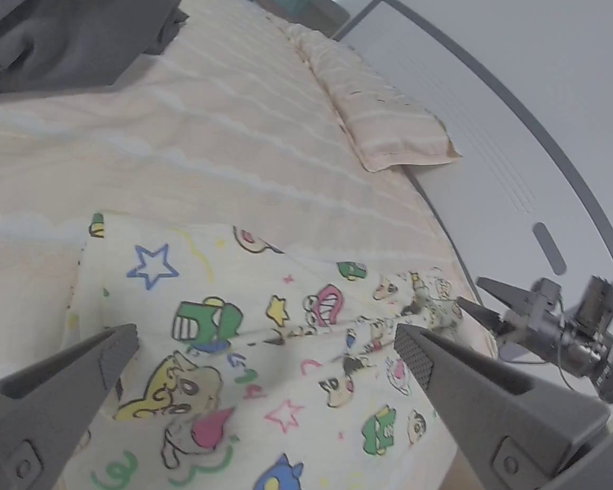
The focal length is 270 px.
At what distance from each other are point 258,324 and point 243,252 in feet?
0.15

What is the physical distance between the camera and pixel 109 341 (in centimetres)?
7.3

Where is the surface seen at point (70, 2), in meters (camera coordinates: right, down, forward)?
(-0.145, -0.147, 0.087)

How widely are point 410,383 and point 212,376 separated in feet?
0.79

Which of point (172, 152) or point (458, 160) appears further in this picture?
point (458, 160)

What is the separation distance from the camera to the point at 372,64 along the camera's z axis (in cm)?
100.1

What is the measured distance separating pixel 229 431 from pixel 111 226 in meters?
0.12

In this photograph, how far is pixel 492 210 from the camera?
0.75 metres

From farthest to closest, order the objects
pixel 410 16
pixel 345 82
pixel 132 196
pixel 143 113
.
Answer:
pixel 410 16
pixel 345 82
pixel 143 113
pixel 132 196

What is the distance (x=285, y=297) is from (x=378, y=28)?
130.8cm

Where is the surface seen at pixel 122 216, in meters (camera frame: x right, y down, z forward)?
(-0.095, -0.012, 0.123)

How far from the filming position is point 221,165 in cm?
23.3

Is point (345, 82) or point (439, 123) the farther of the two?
point (439, 123)

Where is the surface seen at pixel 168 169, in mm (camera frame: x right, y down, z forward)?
(-103, -55, 184)

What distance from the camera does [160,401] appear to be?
110 millimetres

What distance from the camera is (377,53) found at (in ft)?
3.24

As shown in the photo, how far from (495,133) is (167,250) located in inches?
37.86

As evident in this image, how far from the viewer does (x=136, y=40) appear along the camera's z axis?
0.496 ft

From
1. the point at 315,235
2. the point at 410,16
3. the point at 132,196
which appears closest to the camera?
the point at 132,196

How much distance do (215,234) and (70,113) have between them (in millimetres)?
137

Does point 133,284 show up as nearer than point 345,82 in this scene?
Yes

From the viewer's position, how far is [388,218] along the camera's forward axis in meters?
0.53

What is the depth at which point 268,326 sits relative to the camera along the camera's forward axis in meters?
0.18
